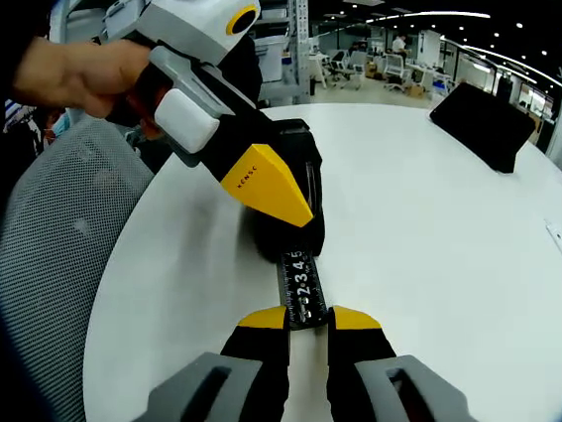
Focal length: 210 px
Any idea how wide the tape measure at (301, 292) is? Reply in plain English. Roughly 2.4 centimeters.
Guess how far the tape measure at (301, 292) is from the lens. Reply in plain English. 11.6 centimeters from the camera.
